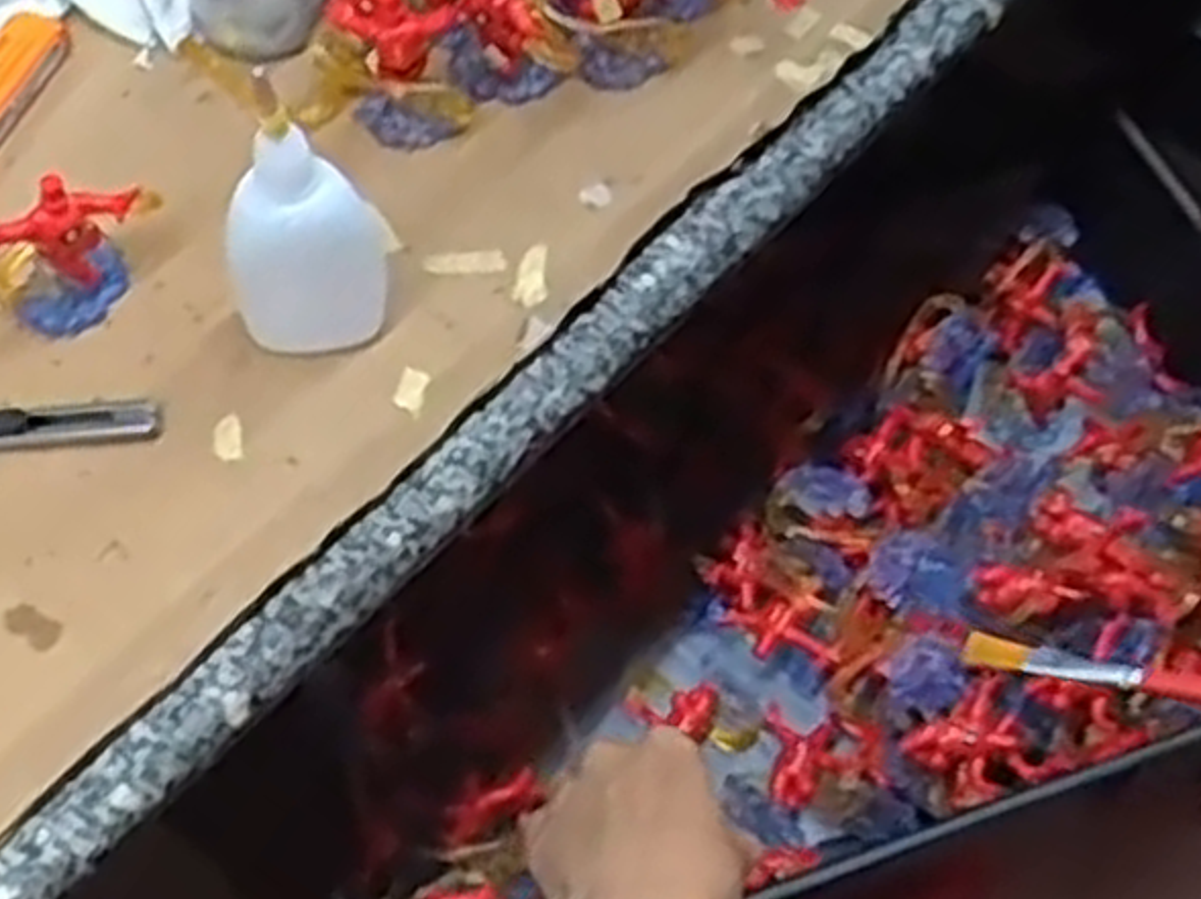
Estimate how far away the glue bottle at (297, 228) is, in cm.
42.6
